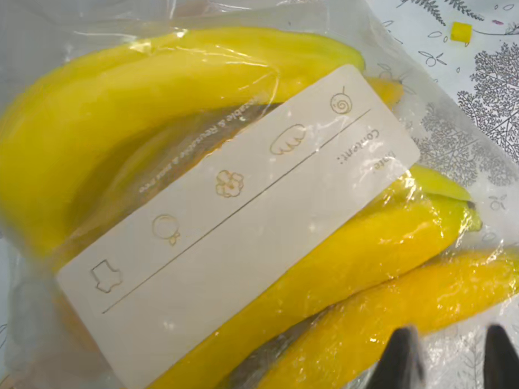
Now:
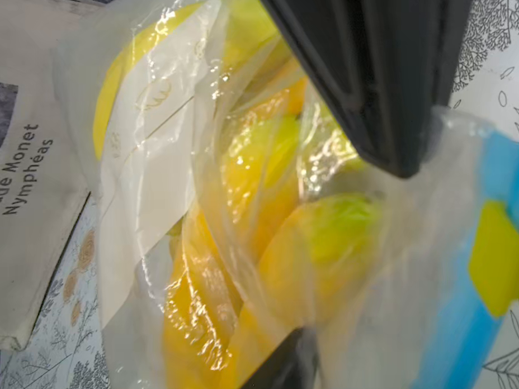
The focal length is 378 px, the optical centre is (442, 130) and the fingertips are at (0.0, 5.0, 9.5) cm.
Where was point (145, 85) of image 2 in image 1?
[282, 130]
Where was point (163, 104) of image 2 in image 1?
[294, 150]
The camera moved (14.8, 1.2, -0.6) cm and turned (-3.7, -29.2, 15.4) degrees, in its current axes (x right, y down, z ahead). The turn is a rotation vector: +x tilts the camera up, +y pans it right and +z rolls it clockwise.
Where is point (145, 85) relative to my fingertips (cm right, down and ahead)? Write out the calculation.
Same point in image 1: (282, 130)
Lens distortion: small
With the camera's turn undone = (282, 130) rotated by (3.7, 29.2, -15.4) degrees = (483, 121)
Disparity in x = 483 − 145 = 338 px
Pixels from centre = 483 − 442 = 41 px
Depth = (focal length × move right − pixels from centre × move ahead) ÷ disparity = (378 × 14.8 − 41 × (-0.6)) ÷ 338 = (5594.4 − (-24.6)) ÷ 338 = 5619 ÷ 338 = 16.6 cm
Right of the camera = (x − centre x) × depth ÷ focal length = (145 − 442) × 16.6 ÷ 378 = -13.0 cm
Down from the camera = (y − centre y) × depth ÷ focal length = (85 − 130) × 16.6 ÷ 378 = -2.0 cm
From the fingertips = (right, down, depth) − fingertips = (-13.0, -2.0, 16.6) − (0.0, 5.0, 9.5) = (-13.0, -7.0, 7.1) cm
Would closing now pinch that exact spot? no
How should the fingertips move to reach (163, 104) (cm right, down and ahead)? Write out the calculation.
Same point in image 1: (294, 150)
Lens distortion: small
With the camera's turn undone = (294, 150) rotated by (3.7, 29.2, -15.4) degrees = (499, 136)
Disparity in x = 499 − 163 = 336 px
Pixels from centre = 499 − 442 = 57 px
Depth = (focal length × move right − pixels from centre × move ahead) ÷ disparity = (378 × 14.8 − 57 × (-0.6)) ÷ 336 = (5594.4 − (-34.2)) ÷ 336 = 5628.6 ÷ 336 = 16.8 cm
Right of the camera = (x − centre x) × depth ÷ focal length = (163 − 442) × 16.8 ÷ 378 = -12.4 cm
Down from the camera = (y − centre y) × depth ÷ focal length = (104 − 130) × 16.8 ÷ 378 = -1.2 cm
From the fingertips = (right, down, depth) − fingertips = (-12.4, -1.2, 16.8) − (0.0, 5.0, 9.5) = (-12.4, -6.2, 7.3) cm
Would closing now pinch that exact spot? no
